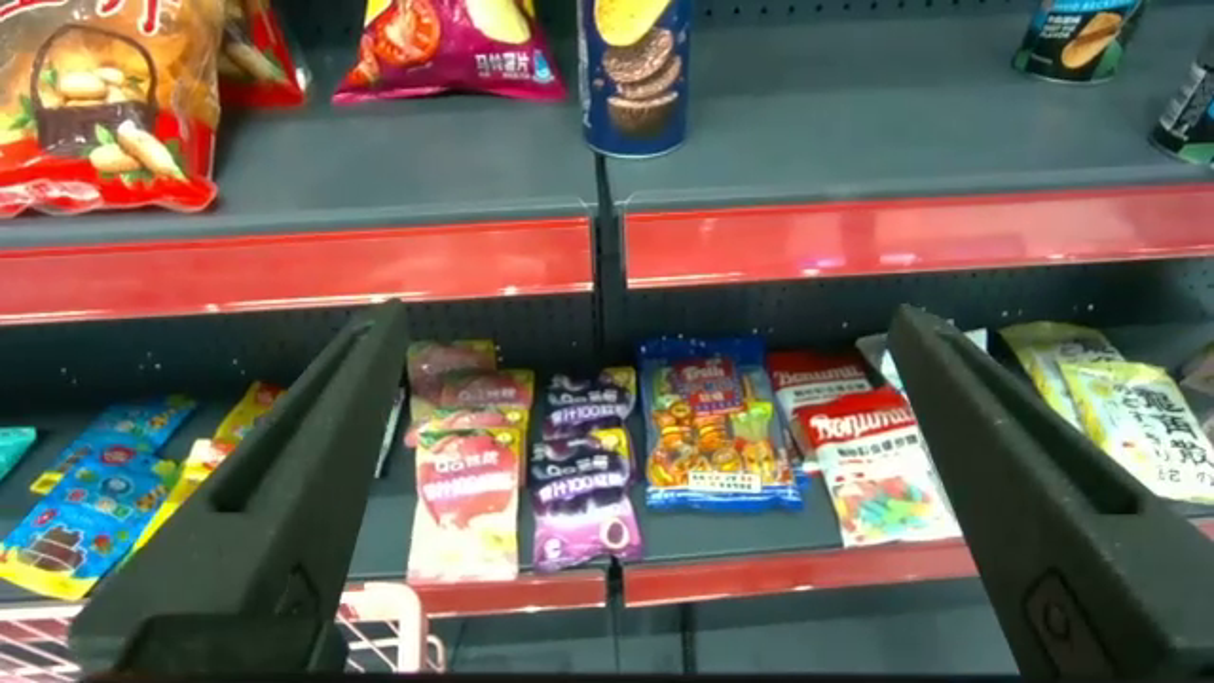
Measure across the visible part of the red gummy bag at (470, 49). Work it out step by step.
Physical span ≈ 13.2 cm
Edge pixels: (358, 52), (546, 48)
Span in the image = √((546 - 358)² + (52 - 48)²) = 188 px
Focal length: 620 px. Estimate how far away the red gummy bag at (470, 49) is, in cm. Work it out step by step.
Distance = focal length × physical span / span in the image = 620 × 13.2 / 188 = 43.5 cm
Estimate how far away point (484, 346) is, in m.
0.78
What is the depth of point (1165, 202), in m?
0.33
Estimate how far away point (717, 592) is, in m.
0.62
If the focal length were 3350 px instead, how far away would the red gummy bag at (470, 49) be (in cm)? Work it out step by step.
Distance = focal length × physical span / span in the image = 3350 × 13.2 / 188 = 235.2 cm
